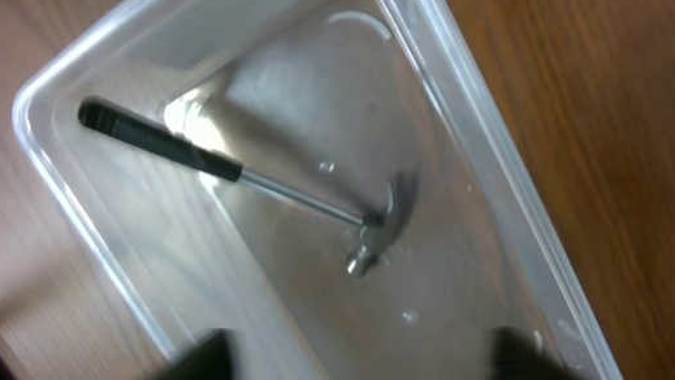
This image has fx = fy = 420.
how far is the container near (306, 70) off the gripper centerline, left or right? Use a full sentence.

I need to move sideways to line up with the container near (306, 70), and the move is 33 mm to the left.

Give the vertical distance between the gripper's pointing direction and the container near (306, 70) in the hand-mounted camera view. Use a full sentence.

From the hand camera's perspective, the container near (306, 70) is offset from the gripper centerline by 39 mm up.

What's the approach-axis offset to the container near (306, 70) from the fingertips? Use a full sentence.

The approach depth from the fingertips to the container near (306, 70) is about 201 mm.

